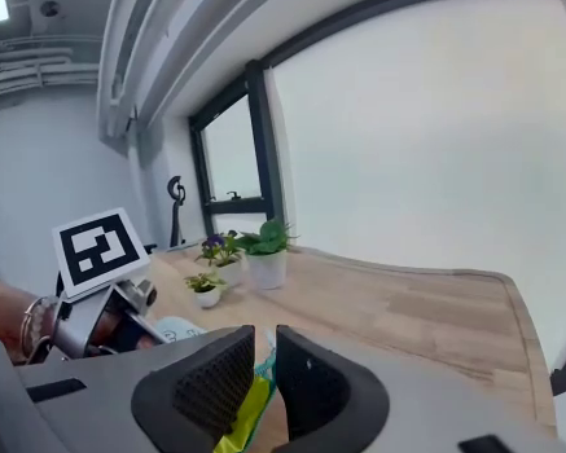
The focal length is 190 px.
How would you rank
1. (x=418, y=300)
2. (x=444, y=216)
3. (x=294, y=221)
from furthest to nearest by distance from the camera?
(x=294, y=221) → (x=444, y=216) → (x=418, y=300)

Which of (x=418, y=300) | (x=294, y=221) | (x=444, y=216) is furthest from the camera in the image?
(x=294, y=221)

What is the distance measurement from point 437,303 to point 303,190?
2.942ft

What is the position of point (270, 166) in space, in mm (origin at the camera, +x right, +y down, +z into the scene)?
(-73, -355, 1124)

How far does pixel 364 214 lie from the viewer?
3.008 feet

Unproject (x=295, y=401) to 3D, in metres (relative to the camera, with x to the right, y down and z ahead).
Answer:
(0.008, 0.087, 0.078)

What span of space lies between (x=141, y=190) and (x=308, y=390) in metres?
2.52

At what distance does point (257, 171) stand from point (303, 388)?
1.32 metres

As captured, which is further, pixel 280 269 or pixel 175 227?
pixel 175 227

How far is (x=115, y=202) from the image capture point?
1959 millimetres

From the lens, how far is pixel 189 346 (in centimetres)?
7.4

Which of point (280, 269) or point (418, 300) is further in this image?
point (280, 269)

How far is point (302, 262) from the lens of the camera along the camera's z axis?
632 mm

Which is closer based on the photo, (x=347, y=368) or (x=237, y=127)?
(x=347, y=368)

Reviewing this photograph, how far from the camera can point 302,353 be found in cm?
8.2

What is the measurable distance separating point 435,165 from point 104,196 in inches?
120.10

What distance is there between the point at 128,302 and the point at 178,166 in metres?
1.82

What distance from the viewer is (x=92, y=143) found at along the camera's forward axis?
5.539 ft

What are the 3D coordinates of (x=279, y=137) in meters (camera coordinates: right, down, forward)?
(-0.017, -0.532, 1.120)

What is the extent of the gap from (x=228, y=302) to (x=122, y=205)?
2.52 m

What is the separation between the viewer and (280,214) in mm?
1206

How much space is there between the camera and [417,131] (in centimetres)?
66.8

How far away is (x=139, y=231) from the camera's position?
6.969 ft
